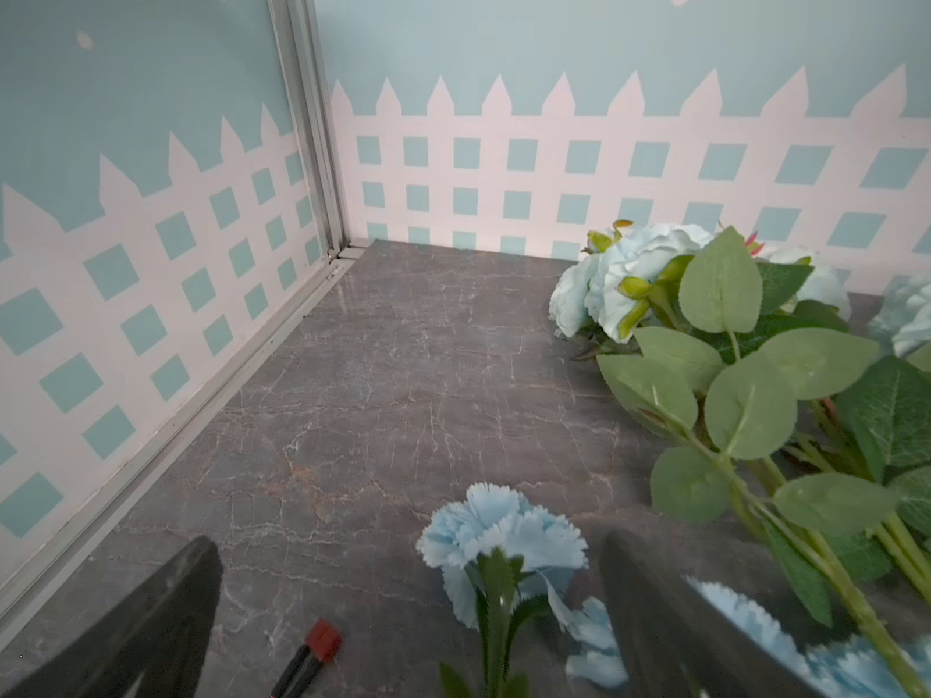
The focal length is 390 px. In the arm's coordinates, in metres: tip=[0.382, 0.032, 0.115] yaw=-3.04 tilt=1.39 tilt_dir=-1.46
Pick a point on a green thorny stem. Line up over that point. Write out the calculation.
Green thorny stem: at (812, 548)
Spot straight below the gripper: (428, 692)
Error right in the image ≈ 0.148 m
Error up in the image ≈ 0.026 m
Image right, in the arm's axes = (cos(yaw), sin(yaw)) = (cos(-3.04), sin(-3.04)) = (-0.995, -0.101)
Image up, in the arm's axes = (-sin(yaw), cos(yaw)) = (0.101, -0.995)
Move = error right · image right + error up · image up = 0.148 · (-0.995, -0.101) + 0.026 · (0.101, -0.995) = (-0.145, -0.041) m
Target = tip + move = (0.382, 0.032) + (-0.145, -0.041) = (0.237, -0.009) m
Length of the move = √((-0.145)² + (-0.041)²) = 0.151 m
Lined up before moving (within 0.02 m)? 0.151 ≥ 0.02, so no
